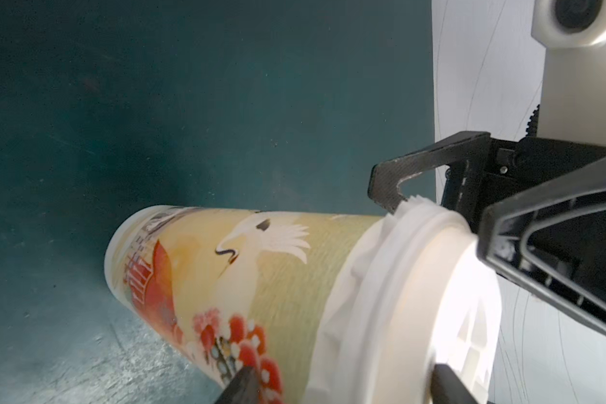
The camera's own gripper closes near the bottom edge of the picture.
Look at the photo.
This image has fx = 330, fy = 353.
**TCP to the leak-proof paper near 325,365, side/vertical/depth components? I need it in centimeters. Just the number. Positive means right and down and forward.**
[-0.4, -2.1, -0.9]

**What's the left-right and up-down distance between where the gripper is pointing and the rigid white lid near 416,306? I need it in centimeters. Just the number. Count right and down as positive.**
[1.7, -3.2]

